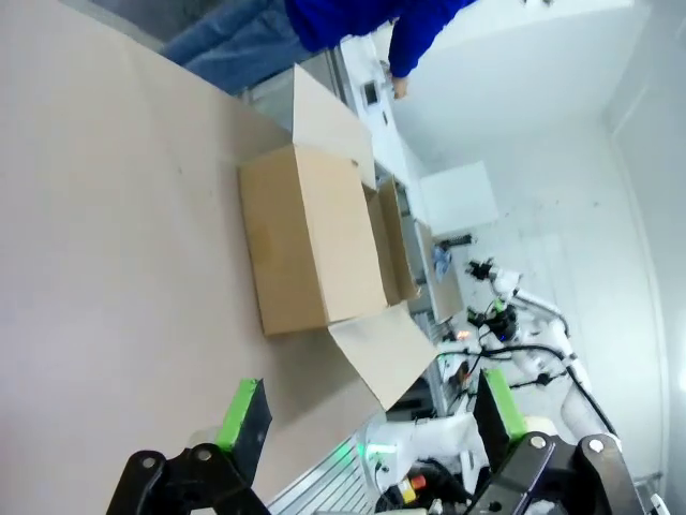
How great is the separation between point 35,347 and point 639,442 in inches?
167.89

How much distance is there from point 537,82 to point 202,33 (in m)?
2.17

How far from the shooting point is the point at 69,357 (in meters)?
0.26

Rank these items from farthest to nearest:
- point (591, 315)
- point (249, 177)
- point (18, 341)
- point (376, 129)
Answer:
point (591, 315)
point (376, 129)
point (249, 177)
point (18, 341)

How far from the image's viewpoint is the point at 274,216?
51.7 centimetres

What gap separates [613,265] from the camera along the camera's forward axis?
2.85 m

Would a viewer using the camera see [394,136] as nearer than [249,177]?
No

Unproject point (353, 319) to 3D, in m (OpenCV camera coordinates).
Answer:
(0.014, 0.075, 0.518)

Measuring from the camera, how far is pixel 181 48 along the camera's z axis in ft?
3.86

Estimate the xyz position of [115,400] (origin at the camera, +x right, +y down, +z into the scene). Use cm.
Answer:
(-20.4, 12.3, 29.2)

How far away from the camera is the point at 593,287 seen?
114.86 inches

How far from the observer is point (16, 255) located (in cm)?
23.5

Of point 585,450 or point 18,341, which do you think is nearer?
point 585,450

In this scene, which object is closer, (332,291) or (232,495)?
(232,495)

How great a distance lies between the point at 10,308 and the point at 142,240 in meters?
0.16

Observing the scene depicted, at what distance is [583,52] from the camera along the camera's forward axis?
6.274 feet

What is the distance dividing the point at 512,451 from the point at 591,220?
11.745 ft

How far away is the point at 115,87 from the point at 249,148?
10.15 inches

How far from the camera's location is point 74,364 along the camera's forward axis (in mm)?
265

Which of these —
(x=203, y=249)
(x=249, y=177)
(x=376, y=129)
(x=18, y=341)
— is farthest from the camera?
(x=376, y=129)

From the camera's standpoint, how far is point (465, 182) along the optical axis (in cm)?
234.0

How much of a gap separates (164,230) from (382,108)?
139.9 cm

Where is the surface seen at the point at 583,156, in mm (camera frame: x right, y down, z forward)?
(2160, -961, 2945)
